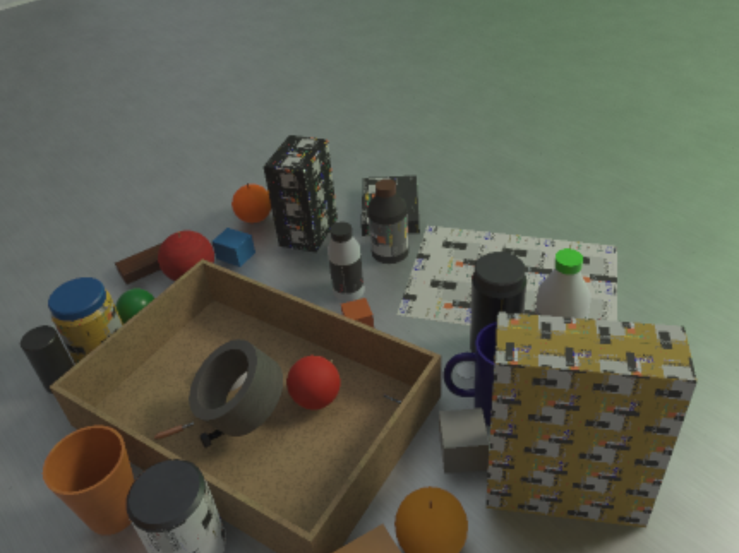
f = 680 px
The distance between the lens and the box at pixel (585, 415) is 61 centimetres.
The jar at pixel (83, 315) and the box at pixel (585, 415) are 61 centimetres apart.
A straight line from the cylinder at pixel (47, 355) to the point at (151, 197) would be 44 centimetres long.
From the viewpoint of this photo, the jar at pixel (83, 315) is 87 centimetres away.
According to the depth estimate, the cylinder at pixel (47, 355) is 86 centimetres from the camera.
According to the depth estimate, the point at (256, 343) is 94 centimetres from the camera.
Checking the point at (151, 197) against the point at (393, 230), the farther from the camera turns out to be the point at (151, 197).
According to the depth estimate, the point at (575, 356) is 59 centimetres from the camera.
